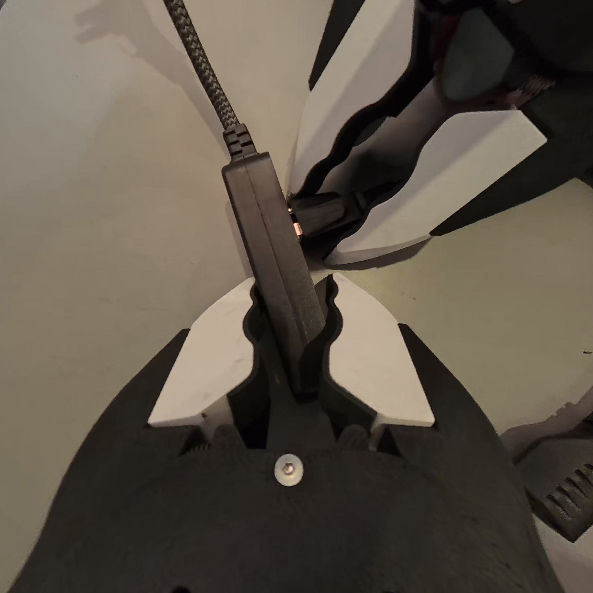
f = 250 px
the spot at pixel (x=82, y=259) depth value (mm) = 149
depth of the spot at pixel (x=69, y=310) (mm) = 147
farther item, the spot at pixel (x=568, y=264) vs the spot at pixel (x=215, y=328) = spot at pixel (x=568, y=264)
